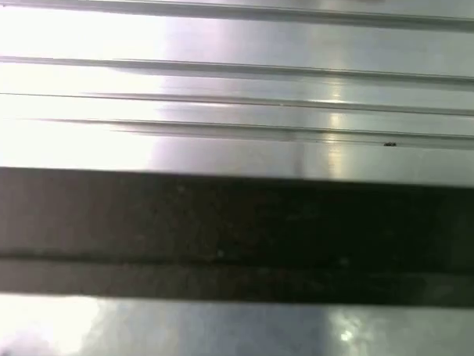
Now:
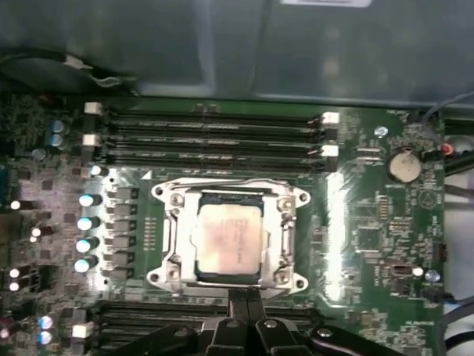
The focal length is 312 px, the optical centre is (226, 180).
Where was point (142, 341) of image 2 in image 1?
on the gripper
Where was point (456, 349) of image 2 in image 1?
out of view
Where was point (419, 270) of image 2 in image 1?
out of view
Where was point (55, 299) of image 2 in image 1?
out of view
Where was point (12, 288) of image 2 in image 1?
out of view
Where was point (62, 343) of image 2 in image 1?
out of view
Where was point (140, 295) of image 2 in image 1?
out of view
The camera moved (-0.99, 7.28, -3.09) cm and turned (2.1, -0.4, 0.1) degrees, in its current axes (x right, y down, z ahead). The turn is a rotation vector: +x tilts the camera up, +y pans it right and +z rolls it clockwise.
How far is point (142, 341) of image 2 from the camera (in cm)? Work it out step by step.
In image 1: it moves with the camera, so can't triangulate
Depth by eye ≈ 9.9 cm
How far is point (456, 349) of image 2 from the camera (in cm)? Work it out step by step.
In image 1: out of view, so can't triangulate
Depth by eye ≈ 21.2 cm
